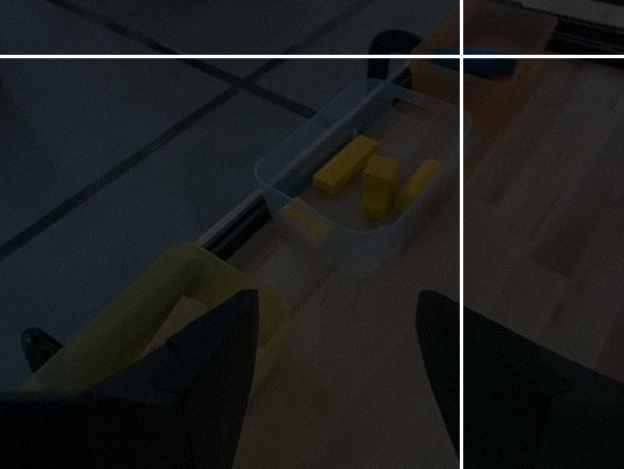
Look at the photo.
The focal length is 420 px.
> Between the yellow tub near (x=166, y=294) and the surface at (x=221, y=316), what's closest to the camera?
surface at (x=221, y=316)
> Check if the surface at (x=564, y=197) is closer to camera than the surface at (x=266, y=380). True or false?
false
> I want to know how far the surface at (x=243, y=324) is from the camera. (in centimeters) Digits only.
8.7
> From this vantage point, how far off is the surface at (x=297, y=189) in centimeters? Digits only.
47.1
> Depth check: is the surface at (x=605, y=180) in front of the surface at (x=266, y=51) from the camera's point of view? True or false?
true
